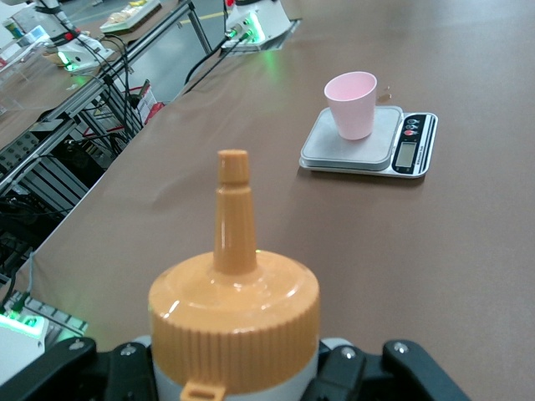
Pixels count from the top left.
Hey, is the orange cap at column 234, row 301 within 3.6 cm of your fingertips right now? No.
